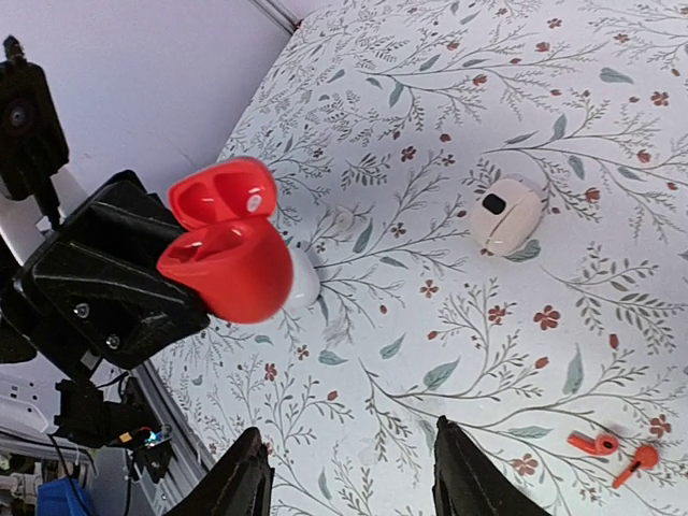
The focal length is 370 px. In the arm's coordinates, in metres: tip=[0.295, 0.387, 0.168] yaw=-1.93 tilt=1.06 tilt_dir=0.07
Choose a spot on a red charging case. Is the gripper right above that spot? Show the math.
Red charging case: pixel (232, 257)
Spot straight below the gripper: (496, 424)
Error right in the image: about -0.010 m
Error up in the image: about 0.046 m
Image right, in the arm's axes = (cos(yaw), sin(yaw)) = (cos(-1.93), sin(-1.93)) = (-0.352, -0.936)
Image up, in the arm's axes = (-sin(yaw), cos(yaw)) = (0.936, -0.352)
Move = error right * image right + error up * image up = -0.010 * (-0.352, -0.936) + 0.046 * (0.936, -0.352) = (0.047, -0.007) m
Goal = tip + move = (0.295, 0.387) + (0.047, -0.007) = (0.342, 0.380) m
Distance to move = sqrt(0.047^2 + (-0.007)^2) = 0.048 m
Lined up (within 0.02 m)? 0.048 >= 0.02, so no
